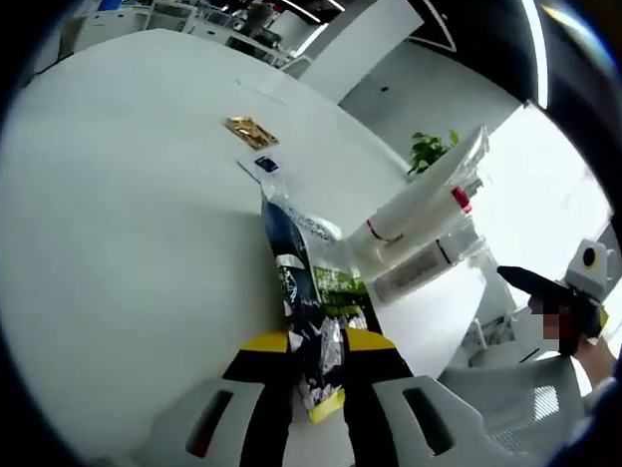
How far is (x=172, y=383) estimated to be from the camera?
0.214ft

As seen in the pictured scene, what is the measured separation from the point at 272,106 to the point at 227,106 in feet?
0.45

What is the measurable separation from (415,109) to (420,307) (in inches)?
119.23

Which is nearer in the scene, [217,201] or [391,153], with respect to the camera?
[217,201]

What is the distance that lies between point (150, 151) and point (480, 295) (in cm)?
111.5

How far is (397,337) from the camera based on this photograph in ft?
0.61

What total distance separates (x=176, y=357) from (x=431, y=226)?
0.808 feet

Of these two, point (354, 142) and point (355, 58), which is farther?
point (355, 58)

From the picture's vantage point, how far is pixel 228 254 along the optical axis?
0.13 meters

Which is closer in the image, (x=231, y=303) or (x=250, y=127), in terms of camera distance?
(x=231, y=303)

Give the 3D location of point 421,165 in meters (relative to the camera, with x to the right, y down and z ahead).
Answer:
(0.507, -0.317, 0.845)

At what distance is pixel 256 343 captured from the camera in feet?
0.29

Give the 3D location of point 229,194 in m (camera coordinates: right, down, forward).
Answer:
(-0.067, -0.032, 0.164)

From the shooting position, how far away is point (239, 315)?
11.2 centimetres

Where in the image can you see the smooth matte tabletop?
(114, 215)

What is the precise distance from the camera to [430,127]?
7.103 feet

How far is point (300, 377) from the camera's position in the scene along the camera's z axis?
8.1 centimetres

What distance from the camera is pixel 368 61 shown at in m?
2.07

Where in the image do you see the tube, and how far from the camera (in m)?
[437, 189], 0.165 m
